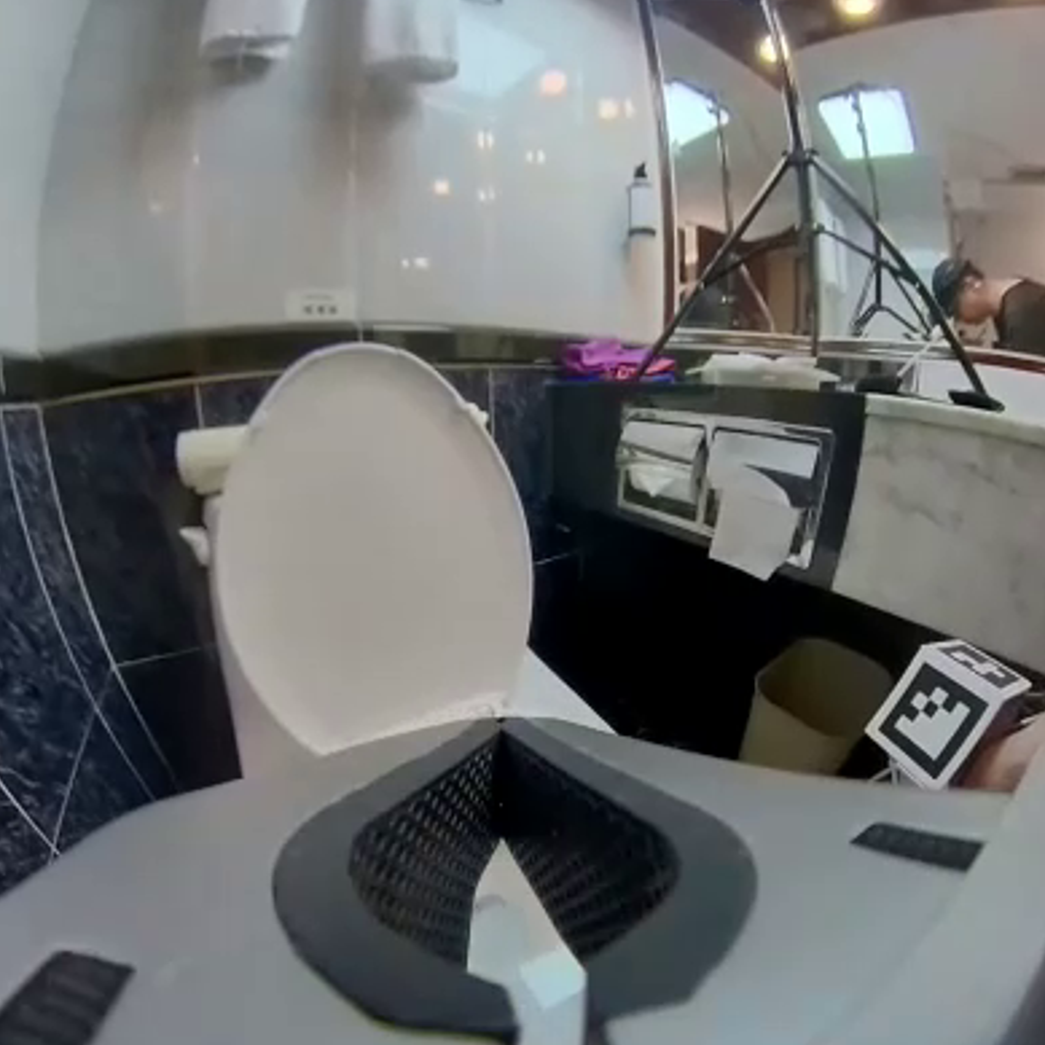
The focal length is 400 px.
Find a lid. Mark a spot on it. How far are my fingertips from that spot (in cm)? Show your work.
Where the fingertips would meet: at (521, 701), depth ~ 11.0 cm
Lid: at (374, 552), depth ~ 43.0 cm
Forward = object depth - fingertip depth = 43.0 - 11.0 = 32.0 cm
Right of the fingertips ~ -13.7 cm
Down from the fingertips ~ -1.3 cm
Straight-line distance = sqrt(forward**2 + right**2 + down**2) = sqrt(32.0**2 + (-13.7)**2 + (-1.3)**2) = 34.8 cm
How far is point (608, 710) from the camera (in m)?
0.964
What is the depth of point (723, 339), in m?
0.838
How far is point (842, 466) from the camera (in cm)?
35.9
